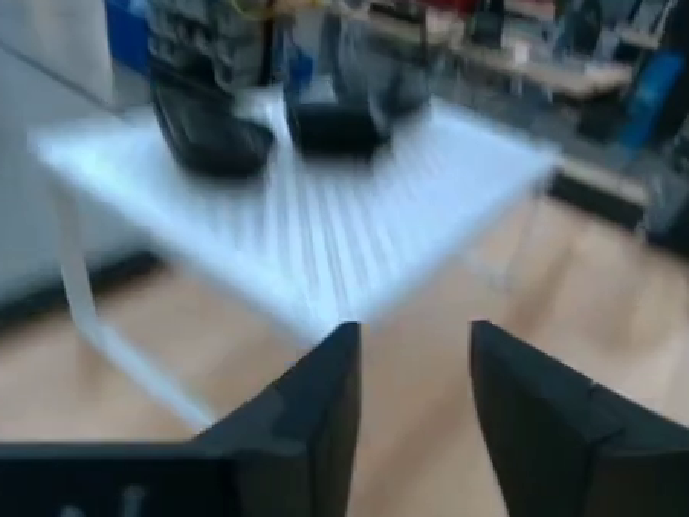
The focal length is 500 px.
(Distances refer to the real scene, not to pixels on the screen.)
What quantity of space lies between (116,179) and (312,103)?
125 millimetres

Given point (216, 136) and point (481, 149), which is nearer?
point (216, 136)

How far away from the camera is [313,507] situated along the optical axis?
0.205 ft

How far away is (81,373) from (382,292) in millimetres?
224

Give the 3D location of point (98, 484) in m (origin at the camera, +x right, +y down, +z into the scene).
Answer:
(-0.017, 0.016, 0.036)

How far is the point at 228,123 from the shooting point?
278mm

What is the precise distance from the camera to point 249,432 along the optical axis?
0.204 ft

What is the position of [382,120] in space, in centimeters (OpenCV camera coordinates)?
(2.5, -9.0, 32.4)

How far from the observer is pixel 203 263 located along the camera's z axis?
22.2cm

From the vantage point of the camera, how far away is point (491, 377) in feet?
0.286

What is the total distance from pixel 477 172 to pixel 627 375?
222 millimetres

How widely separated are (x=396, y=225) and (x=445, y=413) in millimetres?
154

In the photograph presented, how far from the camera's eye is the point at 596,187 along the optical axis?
2.308 feet

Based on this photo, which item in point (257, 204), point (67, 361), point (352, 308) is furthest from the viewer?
point (67, 361)

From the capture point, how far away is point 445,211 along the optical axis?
0.286 m

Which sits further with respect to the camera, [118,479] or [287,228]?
[287,228]

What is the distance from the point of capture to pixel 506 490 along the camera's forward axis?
83 mm

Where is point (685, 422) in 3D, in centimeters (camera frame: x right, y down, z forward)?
(26.5, 12.8, 36.5)

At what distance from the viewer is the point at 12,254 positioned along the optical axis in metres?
1.654

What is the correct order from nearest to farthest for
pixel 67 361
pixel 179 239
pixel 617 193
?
pixel 179 239 < pixel 67 361 < pixel 617 193

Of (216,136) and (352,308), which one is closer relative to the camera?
(352,308)

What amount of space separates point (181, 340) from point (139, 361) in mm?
33

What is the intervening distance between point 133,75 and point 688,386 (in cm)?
353.4
